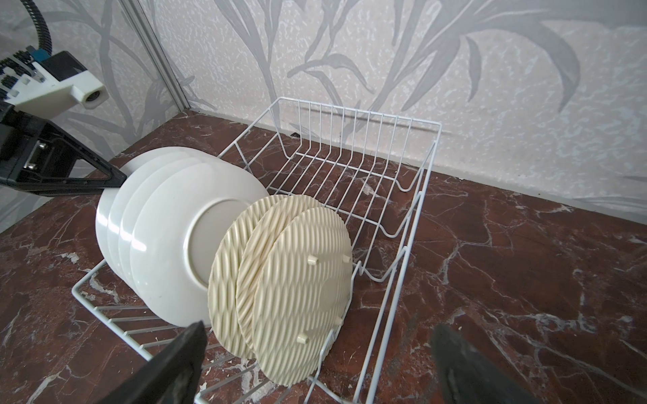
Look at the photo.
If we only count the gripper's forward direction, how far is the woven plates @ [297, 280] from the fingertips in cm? 9.5 cm
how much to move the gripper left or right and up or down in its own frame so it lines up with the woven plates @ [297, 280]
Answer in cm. 1.9 cm left / 6.5 cm down
